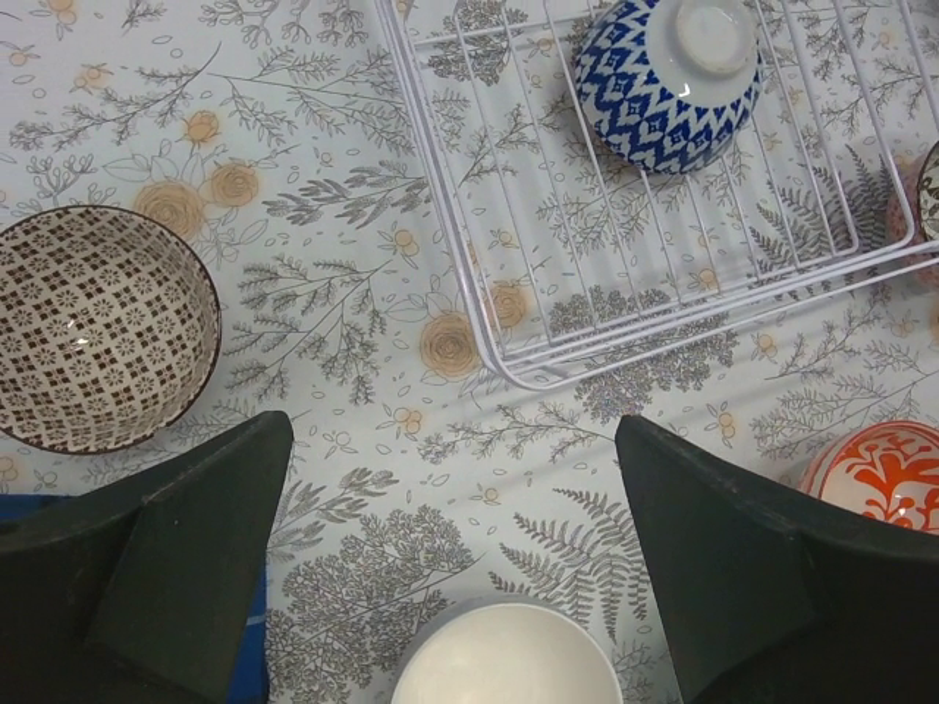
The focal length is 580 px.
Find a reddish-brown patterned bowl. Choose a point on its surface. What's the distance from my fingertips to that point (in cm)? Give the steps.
Where the fingertips would meet: at (452, 427), depth ≈ 14.9 cm
Reddish-brown patterned bowl: at (96, 345), depth ≈ 30.9 cm
Forward = object depth − fingertip depth = 30.9 − 14.9 = 16.0 cm
Right of the fingertips ≈ -19.5 cm
Down from the fingertips ≈ -2.4 cm
Total distance = √(forward² + right² + down²) = √(16.0² + (-19.5)² + (-2.4)²) = 25.3 cm
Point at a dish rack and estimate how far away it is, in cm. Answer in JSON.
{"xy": [690, 250], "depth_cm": 38.2}
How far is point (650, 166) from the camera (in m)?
0.35
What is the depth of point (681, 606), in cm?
10.8
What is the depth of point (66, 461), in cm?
31.2
